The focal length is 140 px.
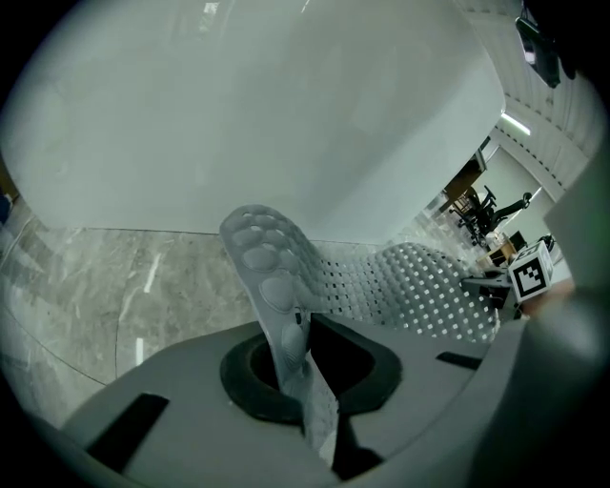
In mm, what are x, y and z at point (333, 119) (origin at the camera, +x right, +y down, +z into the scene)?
(34, -155, 146)

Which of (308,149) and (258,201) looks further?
(258,201)

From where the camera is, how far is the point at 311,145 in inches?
6.82

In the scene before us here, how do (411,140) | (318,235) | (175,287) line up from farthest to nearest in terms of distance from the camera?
(318,235)
(175,287)
(411,140)

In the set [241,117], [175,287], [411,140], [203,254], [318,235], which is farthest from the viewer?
[318,235]

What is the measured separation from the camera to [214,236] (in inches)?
11.40

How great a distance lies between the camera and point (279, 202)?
25.3 centimetres

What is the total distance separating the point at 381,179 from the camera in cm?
23.8

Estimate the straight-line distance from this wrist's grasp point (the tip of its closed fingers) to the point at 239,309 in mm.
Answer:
189

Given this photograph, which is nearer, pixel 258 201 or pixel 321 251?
pixel 258 201

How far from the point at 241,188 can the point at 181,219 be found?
0.506 feet

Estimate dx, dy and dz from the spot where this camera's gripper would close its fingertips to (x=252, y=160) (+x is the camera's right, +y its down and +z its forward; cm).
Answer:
(-8.3, -16.9, 6.8)

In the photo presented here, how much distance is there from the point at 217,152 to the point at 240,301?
9.60 inches

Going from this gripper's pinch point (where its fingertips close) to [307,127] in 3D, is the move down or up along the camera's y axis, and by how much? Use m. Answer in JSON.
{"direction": "up", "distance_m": 0.199}

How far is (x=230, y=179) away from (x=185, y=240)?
18.4 centimetres

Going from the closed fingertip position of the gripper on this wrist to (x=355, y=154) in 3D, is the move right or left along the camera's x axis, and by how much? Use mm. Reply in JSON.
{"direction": "right", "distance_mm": 67}

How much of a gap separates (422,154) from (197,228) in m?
0.469

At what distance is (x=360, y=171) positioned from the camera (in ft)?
0.717

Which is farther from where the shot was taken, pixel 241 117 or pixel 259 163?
pixel 259 163

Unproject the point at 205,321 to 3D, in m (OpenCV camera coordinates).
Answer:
(-0.173, 0.135, 0.199)

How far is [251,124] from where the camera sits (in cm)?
13.7

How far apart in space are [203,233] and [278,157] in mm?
236

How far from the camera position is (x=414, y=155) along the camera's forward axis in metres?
0.197

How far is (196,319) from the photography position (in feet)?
0.639

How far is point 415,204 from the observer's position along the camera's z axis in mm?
319

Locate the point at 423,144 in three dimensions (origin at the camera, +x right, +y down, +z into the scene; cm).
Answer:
(20.3, -17.0, 17.7)

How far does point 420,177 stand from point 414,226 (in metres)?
0.557
